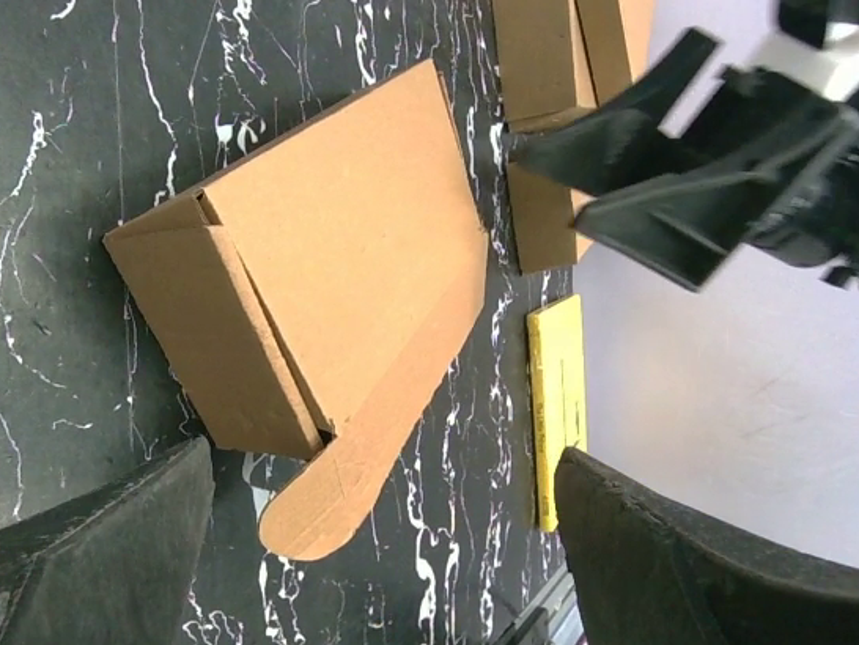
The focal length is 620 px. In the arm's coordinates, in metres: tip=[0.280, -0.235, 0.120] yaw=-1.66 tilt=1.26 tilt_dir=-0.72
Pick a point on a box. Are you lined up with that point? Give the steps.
Box: at (309, 283)
Going straight down, the gripper lands at: (98, 439)
Error right in the image: about 0.040 m
Error up in the image: about 0.052 m
Image right, in the arm's axes = (cos(yaw), sin(yaw)) = (cos(-1.66), sin(-1.66)) = (-0.089, -0.996)
Image up, in the arm's axes = (-sin(yaw), cos(yaw)) = (0.996, -0.089)
Move = error right * image right + error up * image up = 0.040 * (-0.089, -0.996) + 0.052 * (0.996, -0.089) = (0.048, -0.044) m
Target = tip + move = (0.280, -0.235) + (0.048, -0.044) = (0.328, -0.279) m
Length of the move = sqrt(0.048^2 + (-0.044)^2) = 0.065 m
Lined up (within 0.02 m)? 0.065 >= 0.02, so no
